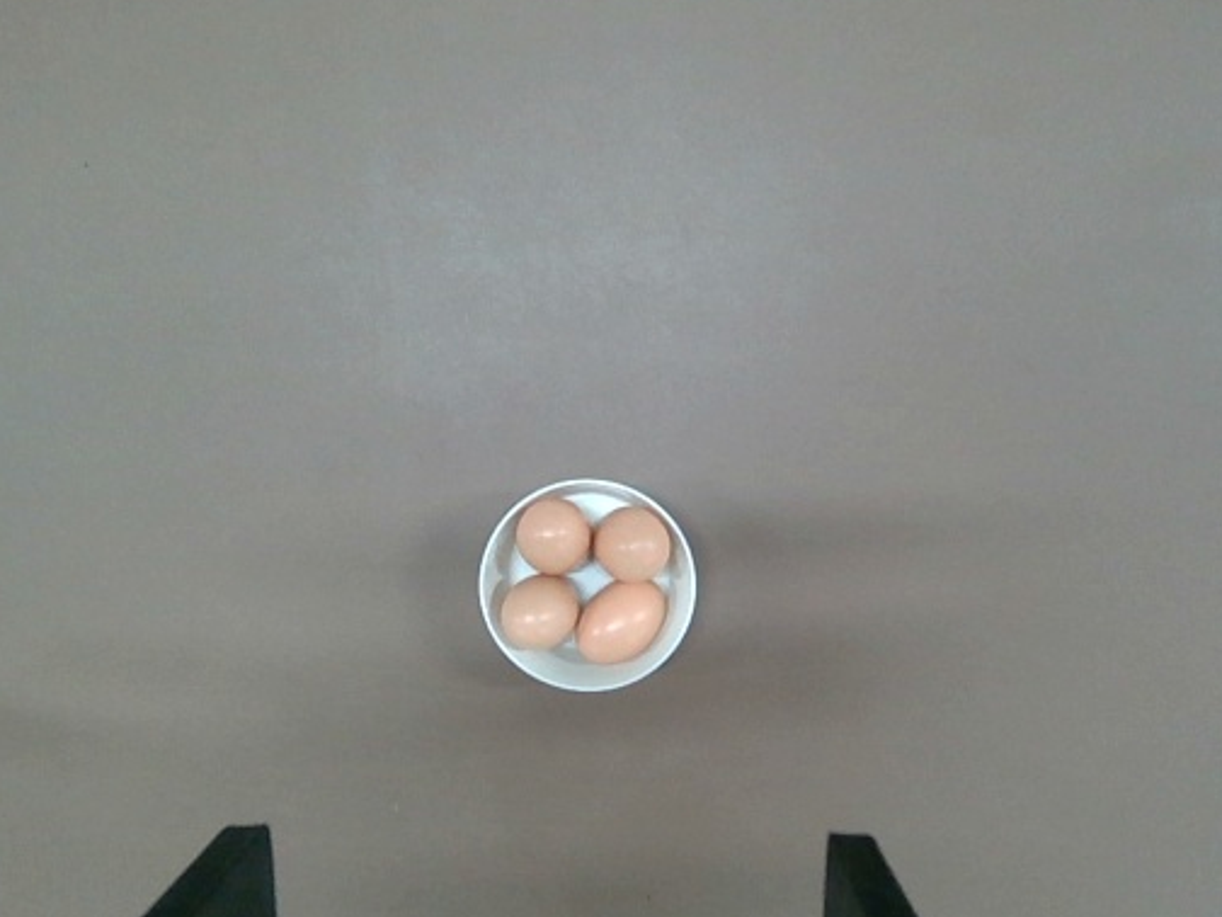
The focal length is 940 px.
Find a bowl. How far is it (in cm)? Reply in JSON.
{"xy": [561, 665], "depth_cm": 52.9}
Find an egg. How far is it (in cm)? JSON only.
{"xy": [621, 622], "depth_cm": 51.4}
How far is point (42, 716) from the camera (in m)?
0.57
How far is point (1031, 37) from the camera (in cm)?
52.1
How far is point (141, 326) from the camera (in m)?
0.54
